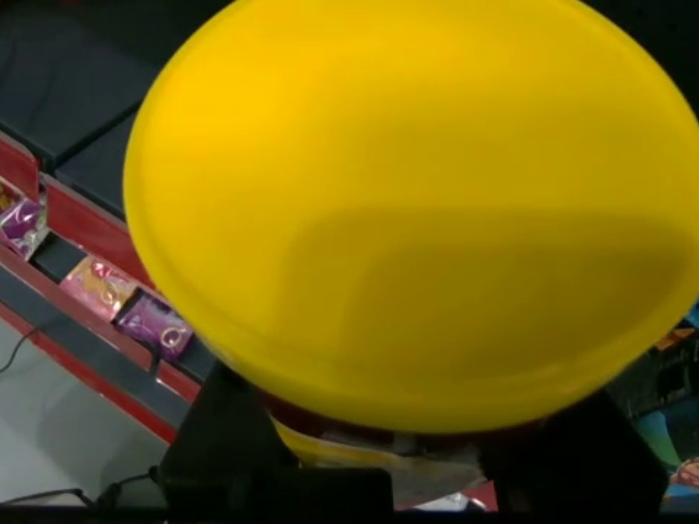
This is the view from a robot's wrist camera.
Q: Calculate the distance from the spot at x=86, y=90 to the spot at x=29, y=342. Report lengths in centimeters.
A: The distance is about 95.0 centimeters.
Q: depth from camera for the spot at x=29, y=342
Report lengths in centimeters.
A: 115.3 centimeters.
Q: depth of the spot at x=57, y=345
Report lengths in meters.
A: It's roughly 1.077 meters from the lens.
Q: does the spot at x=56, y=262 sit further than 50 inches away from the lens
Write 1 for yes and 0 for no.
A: 0
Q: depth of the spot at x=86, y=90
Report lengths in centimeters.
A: Maybe 43.7 centimeters.
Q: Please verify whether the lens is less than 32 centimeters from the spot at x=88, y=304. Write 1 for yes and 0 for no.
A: 0
